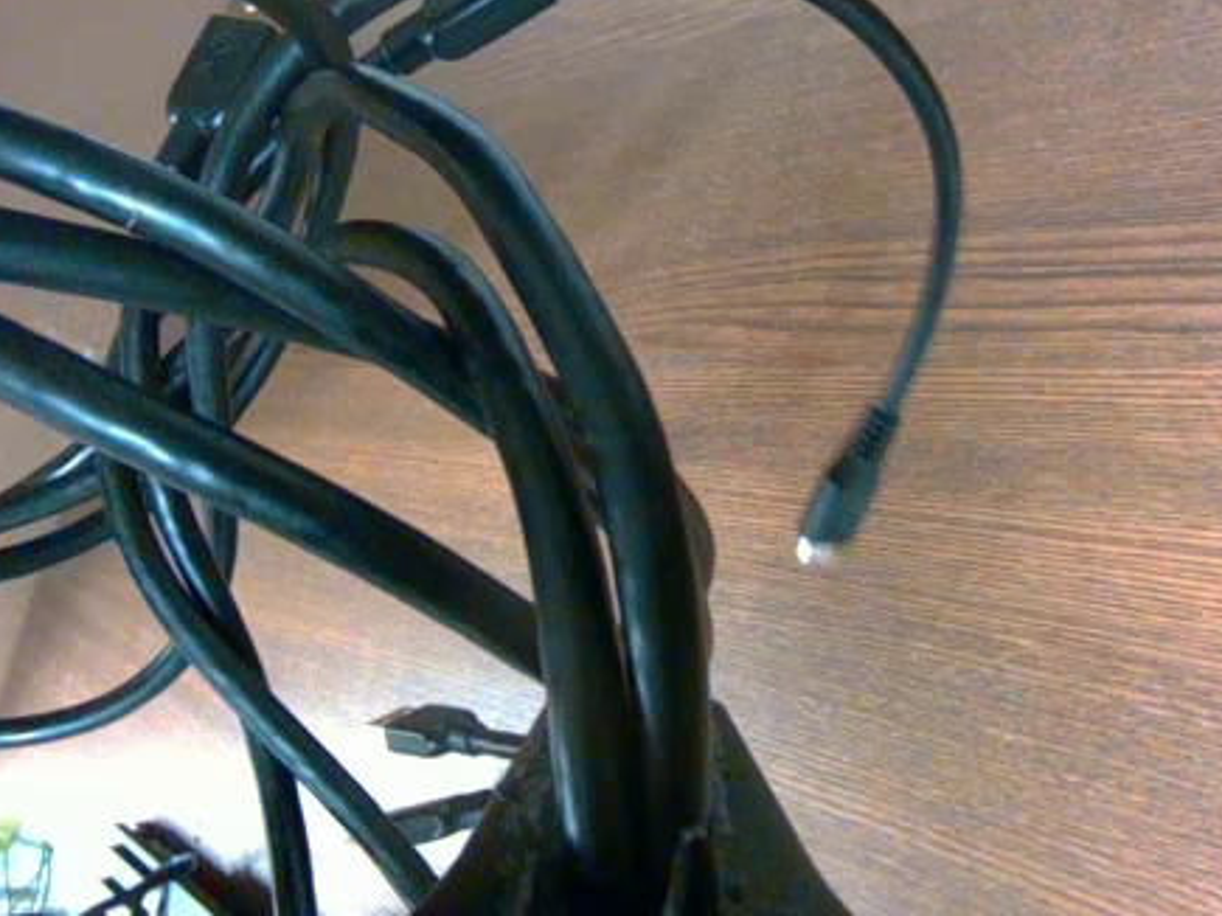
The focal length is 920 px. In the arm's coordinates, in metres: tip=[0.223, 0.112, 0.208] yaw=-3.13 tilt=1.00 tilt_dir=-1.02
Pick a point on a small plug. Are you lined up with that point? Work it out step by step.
Small plug: at (852, 476)
Spot straight below the gripper: (1147, 763)
Error right in the image ≈ -0.083 m
Error up in the image ≈ 0.101 m
Image right, in the arm's axes = (cos(yaw), sin(yaw)) = (cos(-3.13), sin(-3.13)) = (-1.000, -0.012)
Image up, in the arm's axes = (-sin(yaw), cos(yaw)) = (0.012, -1.000)
Move = error right × image right + error up × image up = -0.083 × (-1.000, -0.012) + 0.101 × (0.012, -1.000) = (0.084, -0.100) m
Target = tip + move = (0.223, 0.112) + (0.084, -0.100) = (0.307, 0.012) m
Distance to move = √(0.084² + (-0.100)²) = 0.131 m
Lined up (within 0.02 m)? 0.131 ≥ 0.02, so no
